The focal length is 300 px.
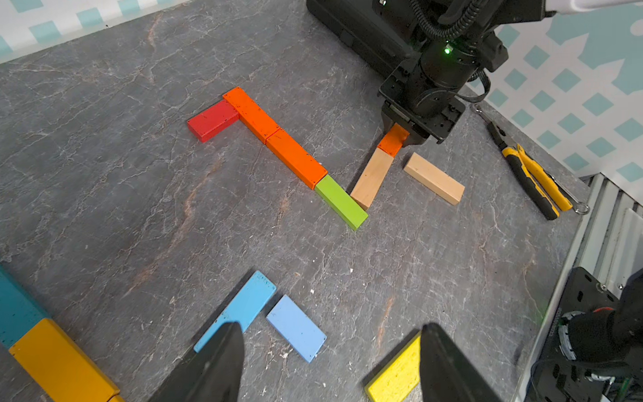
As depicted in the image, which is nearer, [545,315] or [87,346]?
[87,346]

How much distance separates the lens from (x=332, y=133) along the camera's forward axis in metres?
0.45

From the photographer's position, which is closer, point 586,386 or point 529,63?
point 586,386

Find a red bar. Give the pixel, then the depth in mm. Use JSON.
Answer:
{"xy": [214, 121], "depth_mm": 396}

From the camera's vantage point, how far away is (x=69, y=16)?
432 mm

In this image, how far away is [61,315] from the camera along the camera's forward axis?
297 mm

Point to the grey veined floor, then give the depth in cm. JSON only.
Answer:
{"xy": [128, 188], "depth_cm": 35.3}

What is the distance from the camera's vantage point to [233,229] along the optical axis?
1.182 feet

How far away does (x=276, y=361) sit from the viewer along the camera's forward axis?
0.32m

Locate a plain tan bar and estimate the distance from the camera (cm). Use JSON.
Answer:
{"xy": [372, 177], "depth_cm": 41.3}

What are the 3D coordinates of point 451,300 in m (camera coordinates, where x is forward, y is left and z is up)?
(0.380, -0.161, -0.113)

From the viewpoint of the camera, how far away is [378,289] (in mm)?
367

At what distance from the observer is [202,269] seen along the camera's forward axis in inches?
13.27

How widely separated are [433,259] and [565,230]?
9.57 inches

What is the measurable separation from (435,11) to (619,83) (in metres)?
0.38

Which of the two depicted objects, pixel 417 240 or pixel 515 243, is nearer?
pixel 417 240

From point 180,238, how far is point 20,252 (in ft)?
0.47

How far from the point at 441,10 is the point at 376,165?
198 mm

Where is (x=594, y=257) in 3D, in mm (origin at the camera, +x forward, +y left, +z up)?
(451, -411, -78)

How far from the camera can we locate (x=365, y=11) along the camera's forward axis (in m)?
0.48
